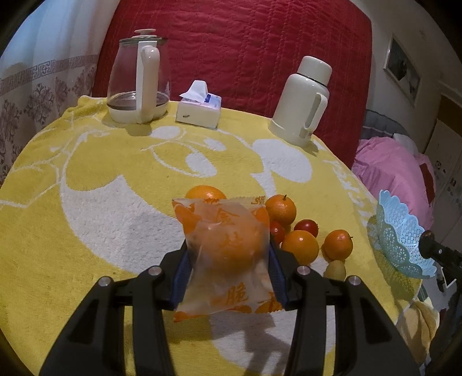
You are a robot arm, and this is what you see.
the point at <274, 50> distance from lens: 72.3 centimeters
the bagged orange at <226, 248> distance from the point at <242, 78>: 92.0 centimeters
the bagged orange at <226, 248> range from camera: 9.4 centimeters
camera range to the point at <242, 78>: 78.3 centimeters
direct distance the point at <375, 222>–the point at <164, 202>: 39.1 centimeters
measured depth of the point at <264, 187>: 26.3 centimeters
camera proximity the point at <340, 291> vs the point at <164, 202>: The point at <340, 291>
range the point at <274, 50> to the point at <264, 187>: 91.4 centimeters
